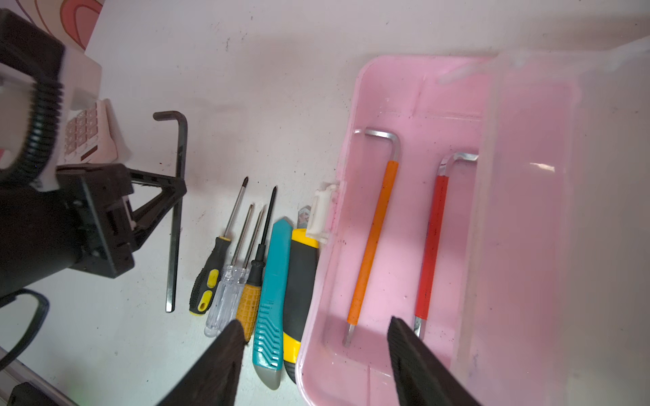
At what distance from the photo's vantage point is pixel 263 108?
11.94 inches

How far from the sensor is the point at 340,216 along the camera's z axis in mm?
181

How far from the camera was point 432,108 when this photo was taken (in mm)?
234

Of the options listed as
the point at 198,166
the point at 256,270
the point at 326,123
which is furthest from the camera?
the point at 198,166

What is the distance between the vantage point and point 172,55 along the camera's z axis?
0.365 metres

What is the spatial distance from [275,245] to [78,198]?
0.535ft

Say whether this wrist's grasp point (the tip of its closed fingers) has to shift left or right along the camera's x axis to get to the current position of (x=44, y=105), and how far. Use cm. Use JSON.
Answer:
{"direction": "left", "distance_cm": 12.7}

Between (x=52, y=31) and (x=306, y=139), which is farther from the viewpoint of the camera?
(x=52, y=31)

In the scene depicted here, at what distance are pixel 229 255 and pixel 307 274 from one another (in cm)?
10.5

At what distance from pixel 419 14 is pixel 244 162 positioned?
10.73 inches

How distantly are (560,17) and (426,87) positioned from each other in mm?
173

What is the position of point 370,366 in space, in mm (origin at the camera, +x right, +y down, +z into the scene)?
(57, 148, 219)

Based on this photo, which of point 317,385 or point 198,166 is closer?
point 317,385

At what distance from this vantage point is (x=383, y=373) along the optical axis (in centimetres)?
21.5

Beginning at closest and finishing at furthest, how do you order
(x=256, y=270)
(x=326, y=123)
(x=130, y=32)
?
(x=256, y=270) → (x=326, y=123) → (x=130, y=32)

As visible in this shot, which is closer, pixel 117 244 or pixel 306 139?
pixel 117 244

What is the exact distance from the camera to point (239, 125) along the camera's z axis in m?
0.308

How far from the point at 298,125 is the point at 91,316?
373mm

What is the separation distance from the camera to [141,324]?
291 millimetres

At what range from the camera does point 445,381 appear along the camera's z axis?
6.1cm

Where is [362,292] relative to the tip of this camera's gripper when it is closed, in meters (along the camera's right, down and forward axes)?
(0.052, 0.034, 0.134)

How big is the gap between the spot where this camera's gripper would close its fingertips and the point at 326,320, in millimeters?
157

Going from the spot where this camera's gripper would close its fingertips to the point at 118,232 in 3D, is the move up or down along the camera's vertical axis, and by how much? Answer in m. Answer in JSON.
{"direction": "up", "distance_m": 0.032}

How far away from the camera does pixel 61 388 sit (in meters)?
0.304

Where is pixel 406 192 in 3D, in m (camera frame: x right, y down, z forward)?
(0.098, -0.010, 0.238)

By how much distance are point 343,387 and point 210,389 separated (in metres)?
0.159

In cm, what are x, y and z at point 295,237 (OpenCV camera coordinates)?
(-1.8, 3.6, 25.1)
